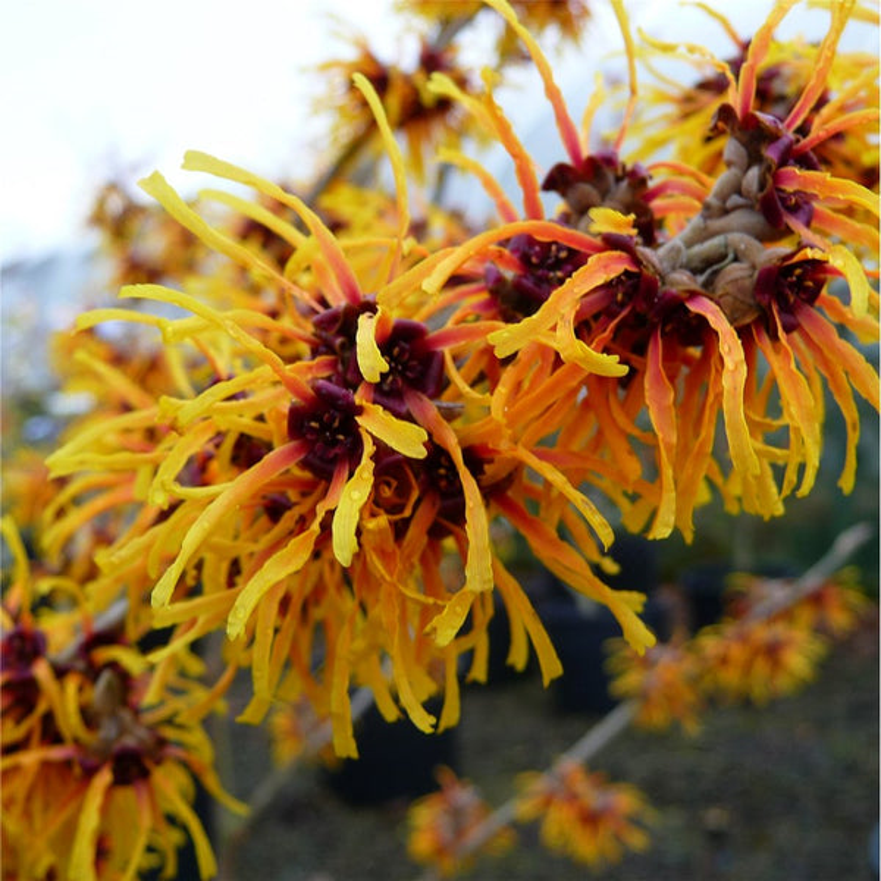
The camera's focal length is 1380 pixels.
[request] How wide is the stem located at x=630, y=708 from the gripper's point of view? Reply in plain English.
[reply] 0.5cm wide.
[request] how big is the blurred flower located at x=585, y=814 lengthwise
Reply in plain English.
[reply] I make the blurred flower located at x=585, y=814 about 5.3cm.
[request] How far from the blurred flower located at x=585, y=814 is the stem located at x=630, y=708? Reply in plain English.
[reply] 4.8cm or so.
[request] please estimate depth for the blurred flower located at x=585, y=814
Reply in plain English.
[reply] Approximately 53.1cm.
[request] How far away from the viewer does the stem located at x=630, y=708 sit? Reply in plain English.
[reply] Estimated at 55.6cm.
